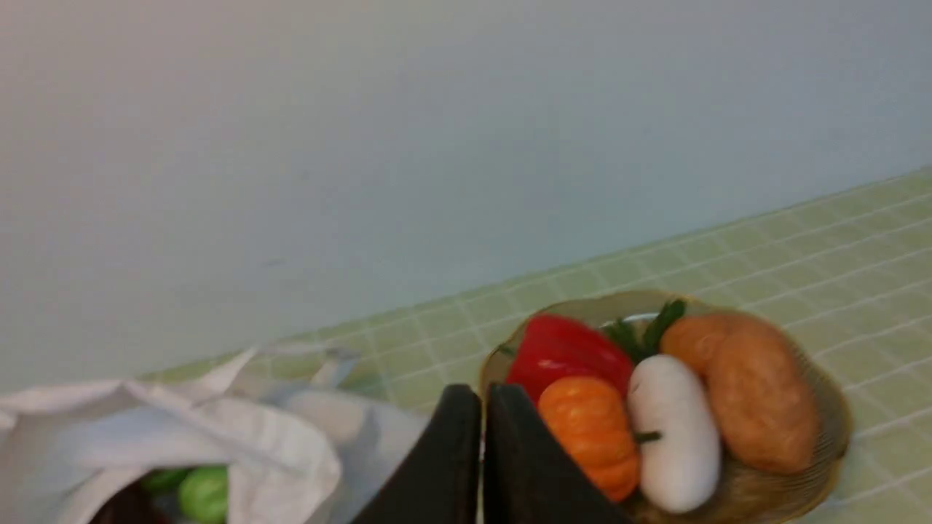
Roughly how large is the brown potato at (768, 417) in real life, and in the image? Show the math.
True size: about 9.8 cm
Endpoints: (735, 330), (790, 474)
Size in the image = sqrt((790 - 735)^2 + (474 - 330)^2) = 154 px
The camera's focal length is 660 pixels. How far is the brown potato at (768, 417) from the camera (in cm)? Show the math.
Depth = focal length * true size / size in the image = 660 * 9.8 / 154 = 42.0 cm
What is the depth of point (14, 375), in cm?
54.8
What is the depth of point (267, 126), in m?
0.50
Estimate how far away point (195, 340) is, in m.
0.58
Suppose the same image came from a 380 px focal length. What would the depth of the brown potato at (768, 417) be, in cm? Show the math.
Depth = focal length * true size / size in the image = 380 * 9.8 / 154 = 24.2 cm
